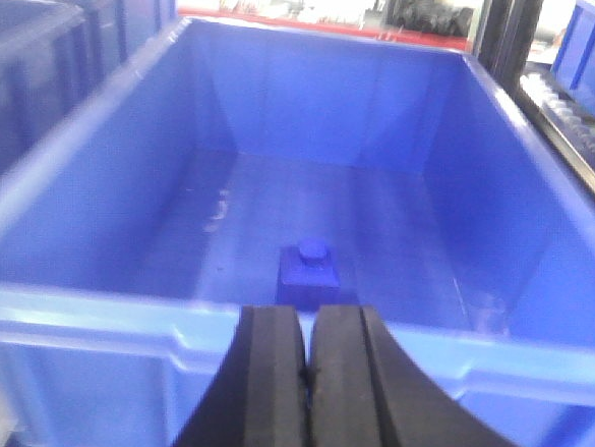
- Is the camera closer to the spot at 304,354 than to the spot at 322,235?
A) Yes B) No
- A)
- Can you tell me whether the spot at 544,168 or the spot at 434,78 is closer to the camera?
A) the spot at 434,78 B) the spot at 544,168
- B)
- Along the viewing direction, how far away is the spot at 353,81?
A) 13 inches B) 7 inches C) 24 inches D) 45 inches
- C)
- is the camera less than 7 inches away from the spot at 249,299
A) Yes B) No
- B)
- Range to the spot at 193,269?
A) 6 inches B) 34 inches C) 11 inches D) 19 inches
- D)
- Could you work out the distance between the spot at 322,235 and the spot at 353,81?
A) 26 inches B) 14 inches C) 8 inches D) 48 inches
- C)
